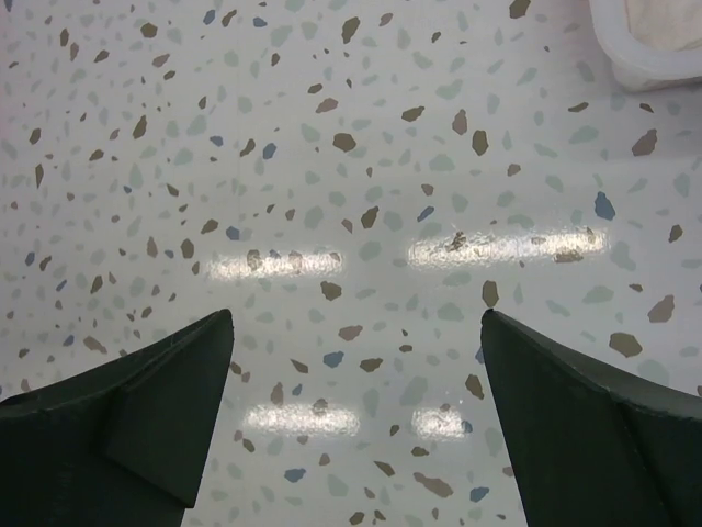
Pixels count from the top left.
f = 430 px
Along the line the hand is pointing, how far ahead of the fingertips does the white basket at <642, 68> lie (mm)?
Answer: 139
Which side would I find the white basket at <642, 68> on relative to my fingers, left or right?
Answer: right
